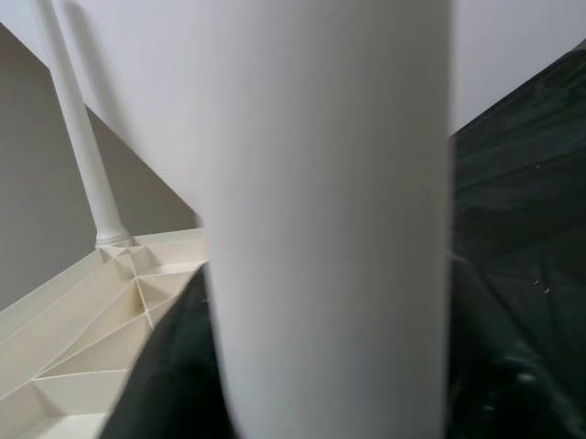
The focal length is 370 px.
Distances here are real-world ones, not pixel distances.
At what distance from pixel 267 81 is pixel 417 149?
2.4cm

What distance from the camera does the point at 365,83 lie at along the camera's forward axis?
2.01 inches

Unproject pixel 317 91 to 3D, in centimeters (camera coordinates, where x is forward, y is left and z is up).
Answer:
(5.5, -0.4, 1.9)

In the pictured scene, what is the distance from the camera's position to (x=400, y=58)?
0.050 metres

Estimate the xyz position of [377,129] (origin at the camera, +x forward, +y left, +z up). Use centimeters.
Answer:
(5.3, -1.2, 1.2)

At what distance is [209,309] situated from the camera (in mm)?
65

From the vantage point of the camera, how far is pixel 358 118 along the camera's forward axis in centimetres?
5.6

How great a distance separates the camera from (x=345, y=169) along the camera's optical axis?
58mm

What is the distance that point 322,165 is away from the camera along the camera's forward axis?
5.8cm

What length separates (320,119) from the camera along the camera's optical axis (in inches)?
2.25

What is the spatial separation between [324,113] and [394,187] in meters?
0.016

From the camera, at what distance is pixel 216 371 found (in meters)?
0.061

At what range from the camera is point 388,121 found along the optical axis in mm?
51

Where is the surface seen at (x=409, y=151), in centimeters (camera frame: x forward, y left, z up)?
(5.3, -1.7, 0.9)
